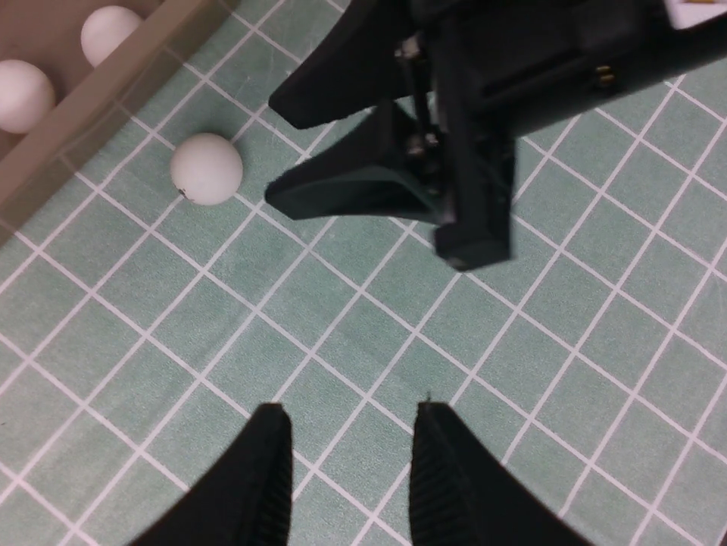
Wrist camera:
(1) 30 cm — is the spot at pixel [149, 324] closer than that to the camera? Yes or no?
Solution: no
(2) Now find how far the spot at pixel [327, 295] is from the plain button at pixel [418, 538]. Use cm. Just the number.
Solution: no plain button in this image
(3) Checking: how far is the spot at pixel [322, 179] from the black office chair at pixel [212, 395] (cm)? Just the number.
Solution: black office chair not visible
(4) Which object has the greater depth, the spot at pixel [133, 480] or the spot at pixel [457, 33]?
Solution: spot at pixel [133, 480]
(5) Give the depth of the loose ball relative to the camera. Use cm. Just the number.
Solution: 37
